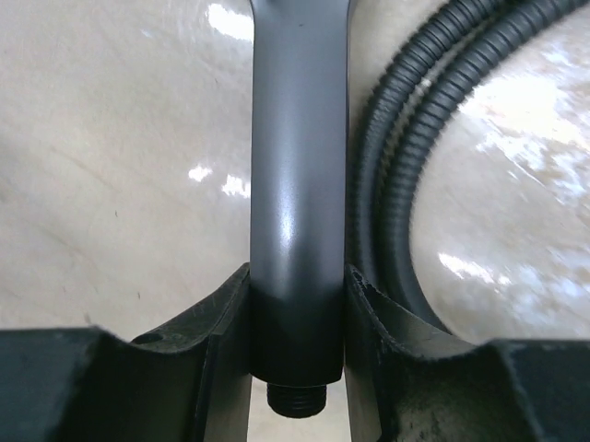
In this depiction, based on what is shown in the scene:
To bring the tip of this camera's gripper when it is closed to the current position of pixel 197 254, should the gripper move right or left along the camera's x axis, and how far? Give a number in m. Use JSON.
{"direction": "left", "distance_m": 0.048}

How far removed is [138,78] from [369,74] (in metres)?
0.096

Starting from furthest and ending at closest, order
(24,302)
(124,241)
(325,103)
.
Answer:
1. (24,302)
2. (124,241)
3. (325,103)

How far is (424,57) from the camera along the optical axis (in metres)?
0.123

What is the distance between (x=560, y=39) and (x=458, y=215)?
69 mm

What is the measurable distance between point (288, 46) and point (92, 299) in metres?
0.164

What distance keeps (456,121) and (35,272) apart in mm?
219

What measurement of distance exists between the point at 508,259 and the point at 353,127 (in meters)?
0.083

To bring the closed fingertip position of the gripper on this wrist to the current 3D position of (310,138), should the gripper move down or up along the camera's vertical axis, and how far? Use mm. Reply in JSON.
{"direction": "up", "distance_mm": 45}

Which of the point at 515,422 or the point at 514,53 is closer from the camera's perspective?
the point at 515,422

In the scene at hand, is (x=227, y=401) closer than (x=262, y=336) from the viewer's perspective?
Yes

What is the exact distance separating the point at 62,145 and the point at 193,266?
8.3cm

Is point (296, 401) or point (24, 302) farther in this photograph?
point (24, 302)

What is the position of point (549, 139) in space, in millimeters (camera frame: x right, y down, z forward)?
(91, -32, 132)

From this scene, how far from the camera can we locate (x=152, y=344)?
6.9 cm

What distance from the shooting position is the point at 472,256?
0.491 feet

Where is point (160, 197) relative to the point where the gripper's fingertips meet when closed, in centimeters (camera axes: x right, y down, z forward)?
(-6.4, -3.1, 1.7)

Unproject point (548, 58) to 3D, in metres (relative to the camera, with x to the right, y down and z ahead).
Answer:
(0.085, -0.059, 0.124)

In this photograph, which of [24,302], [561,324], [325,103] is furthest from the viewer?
[24,302]

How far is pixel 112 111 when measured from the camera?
0.158 metres

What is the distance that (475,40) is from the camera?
0.118 metres

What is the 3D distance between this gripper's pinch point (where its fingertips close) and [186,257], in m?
0.059

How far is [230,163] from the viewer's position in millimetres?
156

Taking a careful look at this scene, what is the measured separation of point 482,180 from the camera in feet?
0.460

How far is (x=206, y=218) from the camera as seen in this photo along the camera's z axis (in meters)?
0.166

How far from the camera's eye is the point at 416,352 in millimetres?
62

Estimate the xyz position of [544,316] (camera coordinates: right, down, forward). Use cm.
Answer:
(10.2, 3.8, 15.2)
